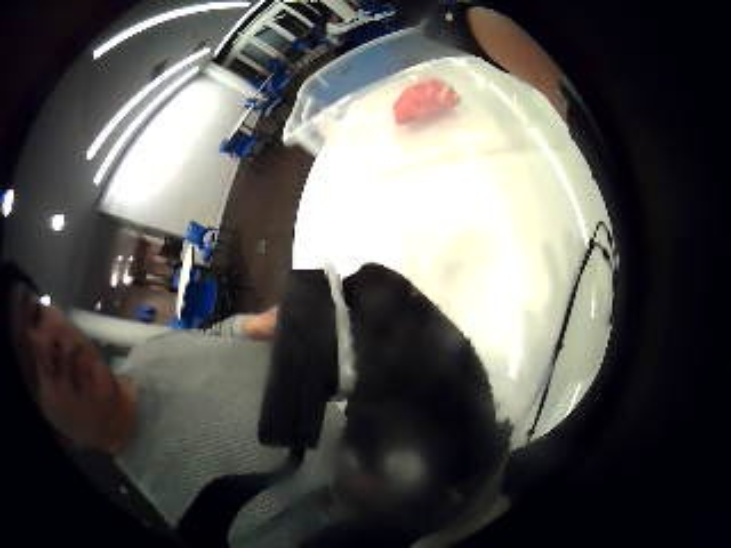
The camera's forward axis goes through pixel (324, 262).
Prompt: Does the gap between the lens and the point at 247,334 exceed 800 mm?
Response: no

Prompt: What distance separates the point at 247,334 from the point at 266,336 (millimeters)? Tell me briefly.
Response: Close to 63 mm.

Prompt: What's the z-distance of the point at 266,336 from the camera (millimeters)? Tell me briefly.
Response: I'd say 405 mm.

